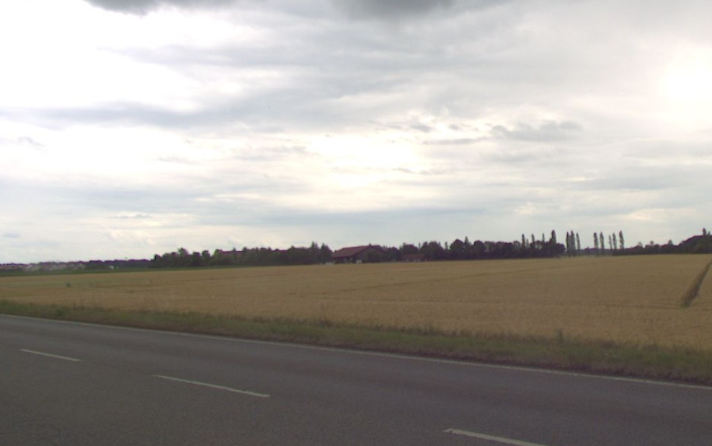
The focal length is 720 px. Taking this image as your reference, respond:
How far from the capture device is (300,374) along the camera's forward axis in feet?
35.4

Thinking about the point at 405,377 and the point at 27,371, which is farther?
the point at 27,371

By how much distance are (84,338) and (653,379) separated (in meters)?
14.2

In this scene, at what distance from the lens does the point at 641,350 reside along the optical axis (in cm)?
1091

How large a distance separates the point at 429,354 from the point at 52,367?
6199mm

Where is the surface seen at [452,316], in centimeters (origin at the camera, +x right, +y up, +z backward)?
(286, -268, -2101)

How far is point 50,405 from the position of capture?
885 cm

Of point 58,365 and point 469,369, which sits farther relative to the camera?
point 58,365

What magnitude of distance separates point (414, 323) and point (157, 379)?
9323 millimetres

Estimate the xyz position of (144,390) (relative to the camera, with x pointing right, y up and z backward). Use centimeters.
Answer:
(-272, -214, -985)

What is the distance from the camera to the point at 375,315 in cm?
2266

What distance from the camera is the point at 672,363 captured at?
31.4 ft

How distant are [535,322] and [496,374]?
8.82m

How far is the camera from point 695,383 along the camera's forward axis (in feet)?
28.3

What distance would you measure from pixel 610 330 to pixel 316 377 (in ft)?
26.3

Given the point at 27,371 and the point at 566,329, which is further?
the point at 566,329

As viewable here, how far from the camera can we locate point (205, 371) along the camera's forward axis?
1170 centimetres

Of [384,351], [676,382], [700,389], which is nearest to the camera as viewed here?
[700,389]

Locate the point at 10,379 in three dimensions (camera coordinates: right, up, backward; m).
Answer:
(-4.90, -2.21, -11.15)

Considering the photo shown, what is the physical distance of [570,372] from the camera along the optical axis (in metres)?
10.0

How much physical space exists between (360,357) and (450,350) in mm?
1613

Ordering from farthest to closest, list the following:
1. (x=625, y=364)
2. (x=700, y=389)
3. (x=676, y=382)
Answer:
(x=625, y=364) > (x=676, y=382) > (x=700, y=389)

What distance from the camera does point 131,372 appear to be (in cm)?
1169
